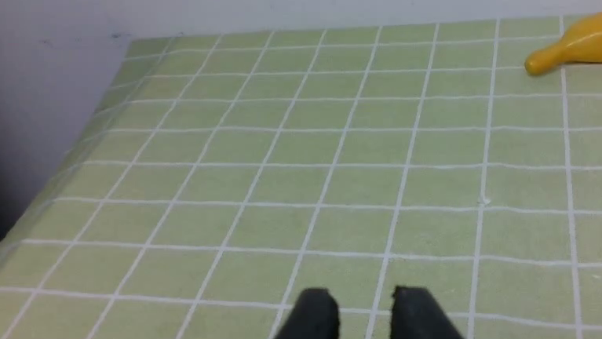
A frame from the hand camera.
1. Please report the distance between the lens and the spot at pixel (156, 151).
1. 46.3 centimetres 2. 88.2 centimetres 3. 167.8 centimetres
1. 46.3 centimetres
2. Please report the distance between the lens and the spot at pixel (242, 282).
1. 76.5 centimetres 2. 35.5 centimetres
2. 35.5 centimetres
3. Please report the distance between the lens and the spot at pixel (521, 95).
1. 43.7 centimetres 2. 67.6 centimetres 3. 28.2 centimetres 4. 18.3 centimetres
1. 43.7 centimetres
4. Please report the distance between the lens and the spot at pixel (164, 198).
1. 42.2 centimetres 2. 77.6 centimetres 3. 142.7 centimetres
1. 42.2 centimetres
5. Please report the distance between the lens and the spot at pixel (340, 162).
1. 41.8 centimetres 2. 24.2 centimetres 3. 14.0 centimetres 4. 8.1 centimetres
1. 41.8 centimetres
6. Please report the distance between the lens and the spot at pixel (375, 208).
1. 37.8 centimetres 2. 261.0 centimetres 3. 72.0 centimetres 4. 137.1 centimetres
1. 37.8 centimetres
